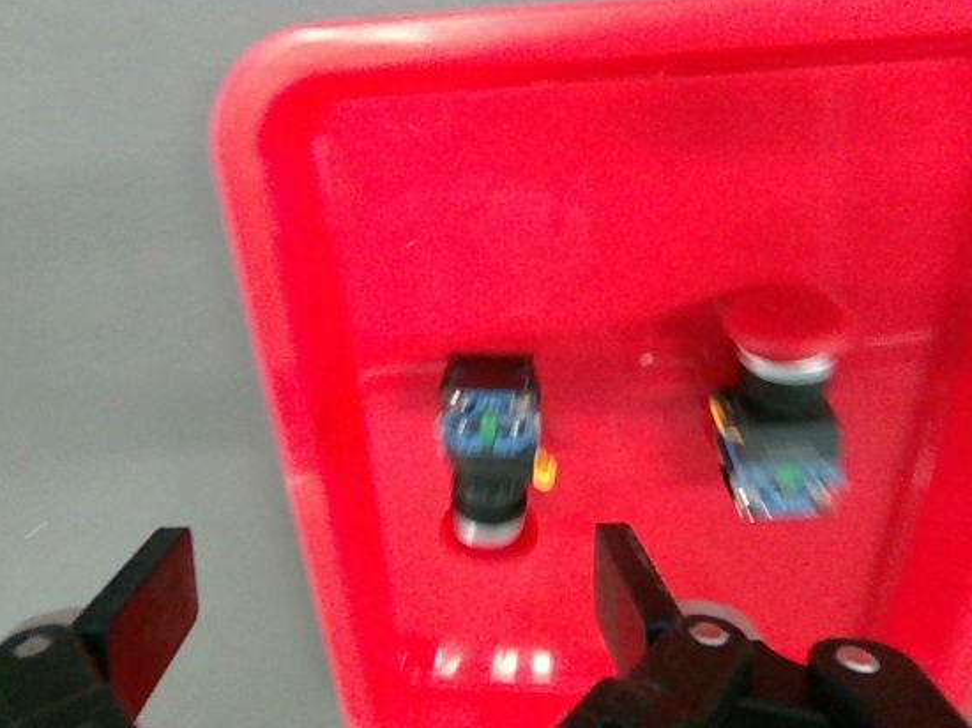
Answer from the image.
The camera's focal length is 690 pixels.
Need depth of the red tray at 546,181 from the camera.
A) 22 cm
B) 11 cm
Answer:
A
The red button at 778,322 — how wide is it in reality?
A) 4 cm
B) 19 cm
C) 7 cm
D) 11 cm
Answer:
A
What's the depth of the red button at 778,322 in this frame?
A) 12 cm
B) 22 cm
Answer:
B
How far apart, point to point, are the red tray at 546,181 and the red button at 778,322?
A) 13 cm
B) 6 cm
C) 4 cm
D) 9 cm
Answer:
D
